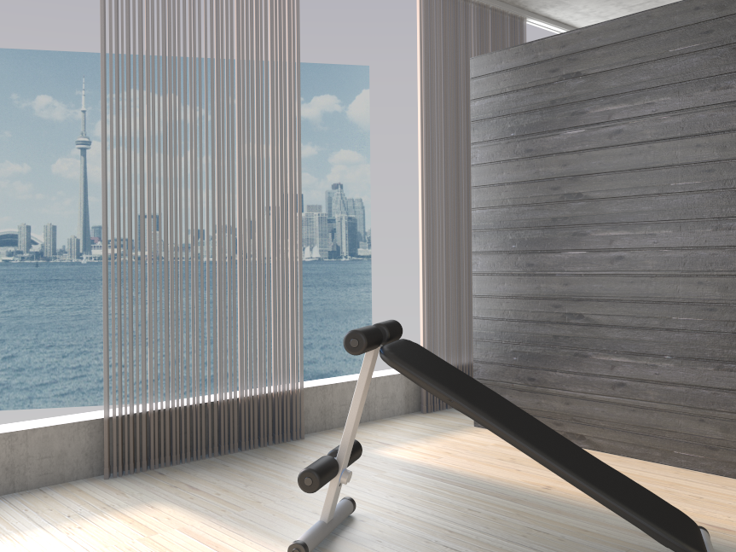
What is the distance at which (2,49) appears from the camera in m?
31.0

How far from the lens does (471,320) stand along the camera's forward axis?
16.7ft

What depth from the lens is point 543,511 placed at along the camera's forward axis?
2900 millimetres

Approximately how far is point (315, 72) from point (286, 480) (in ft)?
104

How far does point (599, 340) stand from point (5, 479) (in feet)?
9.12

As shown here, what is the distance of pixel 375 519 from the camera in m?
2.85

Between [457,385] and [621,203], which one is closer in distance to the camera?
[457,385]

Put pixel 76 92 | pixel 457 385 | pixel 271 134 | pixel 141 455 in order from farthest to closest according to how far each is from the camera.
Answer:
pixel 76 92
pixel 271 134
pixel 141 455
pixel 457 385

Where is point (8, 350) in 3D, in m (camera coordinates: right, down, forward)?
(-14.57, 3.01, 31.23)

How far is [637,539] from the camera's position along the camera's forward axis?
102 inches

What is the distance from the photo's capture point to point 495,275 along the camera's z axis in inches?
168

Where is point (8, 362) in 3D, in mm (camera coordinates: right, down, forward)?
(-14561, 3488, 31220)

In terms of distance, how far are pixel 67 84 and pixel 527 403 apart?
31585mm

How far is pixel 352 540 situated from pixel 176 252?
1683 mm

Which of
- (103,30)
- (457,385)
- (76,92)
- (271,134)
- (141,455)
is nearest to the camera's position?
(457,385)

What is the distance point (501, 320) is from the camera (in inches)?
167

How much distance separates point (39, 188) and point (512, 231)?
3086 centimetres

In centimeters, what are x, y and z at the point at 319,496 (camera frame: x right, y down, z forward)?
(-20, 91, 314)

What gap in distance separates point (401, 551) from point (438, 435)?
168 centimetres

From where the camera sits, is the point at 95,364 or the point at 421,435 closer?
the point at 421,435

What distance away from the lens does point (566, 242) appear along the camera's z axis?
12.8ft

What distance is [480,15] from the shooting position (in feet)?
16.8

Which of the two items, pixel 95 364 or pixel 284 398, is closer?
pixel 284 398
